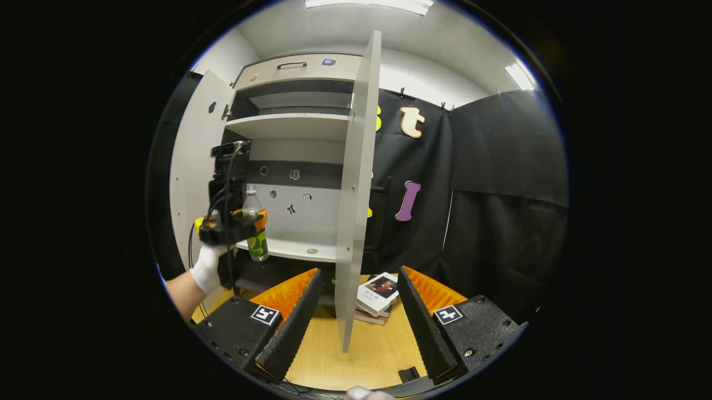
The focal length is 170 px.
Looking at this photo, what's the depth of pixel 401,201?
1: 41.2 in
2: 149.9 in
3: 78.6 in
1
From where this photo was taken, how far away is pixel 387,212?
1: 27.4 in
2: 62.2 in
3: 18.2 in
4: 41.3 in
4
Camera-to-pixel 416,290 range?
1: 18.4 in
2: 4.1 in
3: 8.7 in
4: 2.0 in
2
